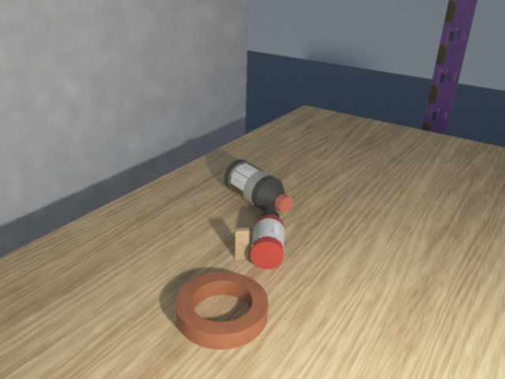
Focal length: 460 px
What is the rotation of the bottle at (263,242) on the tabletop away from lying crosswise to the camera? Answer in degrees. ~86 degrees
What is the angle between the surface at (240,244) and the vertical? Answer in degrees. ~0 degrees
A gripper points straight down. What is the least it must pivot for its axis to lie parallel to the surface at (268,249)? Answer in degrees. ~0 degrees
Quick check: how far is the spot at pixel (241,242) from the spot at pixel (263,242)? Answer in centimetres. ~4 centimeters
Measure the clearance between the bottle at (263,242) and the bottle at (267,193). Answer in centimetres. ~2 centimeters
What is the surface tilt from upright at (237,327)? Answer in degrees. ~89 degrees
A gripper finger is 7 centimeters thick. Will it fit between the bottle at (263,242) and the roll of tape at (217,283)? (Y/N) N
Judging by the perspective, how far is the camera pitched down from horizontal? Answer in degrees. ~27 degrees
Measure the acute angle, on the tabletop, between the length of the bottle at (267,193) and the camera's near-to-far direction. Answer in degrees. ~38 degrees
